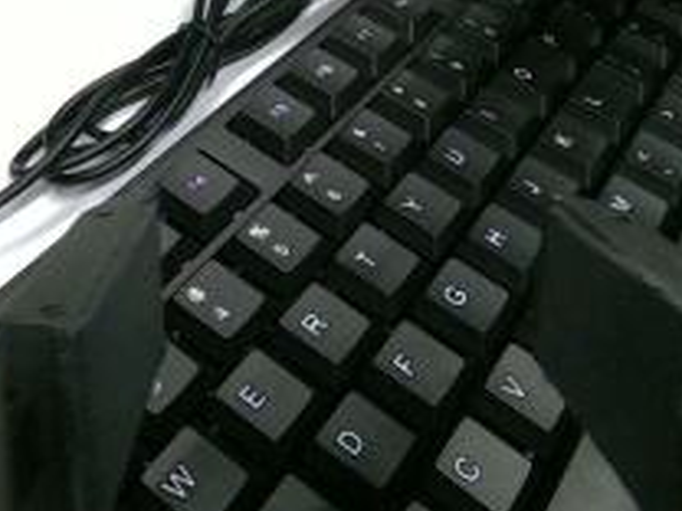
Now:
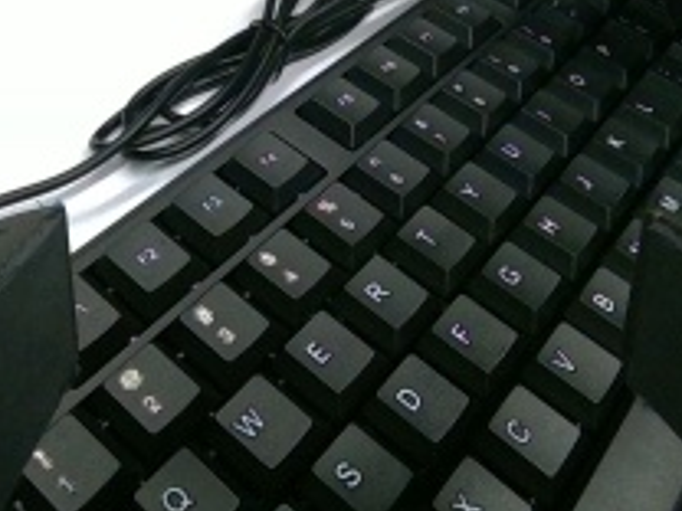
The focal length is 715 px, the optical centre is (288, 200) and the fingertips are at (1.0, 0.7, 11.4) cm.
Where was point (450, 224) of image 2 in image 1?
[392, 242]
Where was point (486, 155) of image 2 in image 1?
[429, 163]
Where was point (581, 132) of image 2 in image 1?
[528, 131]
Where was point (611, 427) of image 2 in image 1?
[564, 456]
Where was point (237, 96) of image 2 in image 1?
[167, 107]
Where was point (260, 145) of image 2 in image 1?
[188, 167]
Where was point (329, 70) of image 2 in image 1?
[261, 77]
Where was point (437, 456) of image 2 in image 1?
[382, 503]
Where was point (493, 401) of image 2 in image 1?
[440, 437]
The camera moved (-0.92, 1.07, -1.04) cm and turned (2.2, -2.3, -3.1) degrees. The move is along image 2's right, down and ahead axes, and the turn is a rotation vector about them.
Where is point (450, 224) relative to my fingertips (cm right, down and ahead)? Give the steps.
In image 1: (392, 242)
Lens distortion: small
With the camera's turn undone = (392, 242) rotated by (-2.2, 2.3, 3.1) degrees = (419, 276)
Disparity in y = 276 - 224 = 52 px
Pixels from centre = 276 - 200 = 76 px
Depth = (focal length * move down - pixels from centre * move ahead) / disparity = (715 * 1.07 - 76 * (-1.04)) / 52 = (765.05 - (-79.04)) / 52 = 844.09 / 52 = 16.2 cm
Right of the camera = (x - centre x) * depth / focal length = (450 - 288) * 16.2 / 715 = 3.7 cm
Down from the camera = (y - centre y) * depth / focal length = (224 - 200) * 16.2 / 715 = 0.5 cm
Offset = (right, down, depth) - fingertips = (3.7, 0.5, 16.2) - (1.0, 0.7, 11.4) = (2.7, -0.2, 4.8) cm
Would closing now pinch that exact spot? no
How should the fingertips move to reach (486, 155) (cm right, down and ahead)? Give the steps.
In image 1: (429, 163)
Lens distortion: small
With the camera's turn undone = (429, 163) rotated by (-2.2, 2.3, 3.1) degrees = (460, 199)
Disparity in y = 199 - 155 = 44 px
Pixels from centre = 199 - 200 = -1 px
Depth = (focal length * move down - pixels from centre * move ahead) / disparity = (715 * 1.07 - (-1) * (-1.04)) / 44 = (765.05 - 1.04) / 44 = 764.01 / 44 = 17.4 cm
Right of the camera = (x - centre x) * depth / focal length = (486 - 288) * 17.4 / 715 = 4.8 cm
Down from the camera = (y - centre y) * depth / focal length = (155 - 200) * 17.4 / 715 = -1.1 cm
Offset = (right, down, depth) - fingertips = (4.8, -1.1, 17.4) - (1.0, 0.7, 11.4) = (3.8, -1.8, 6.0) cm
Would closing now pinch that exact spot? no
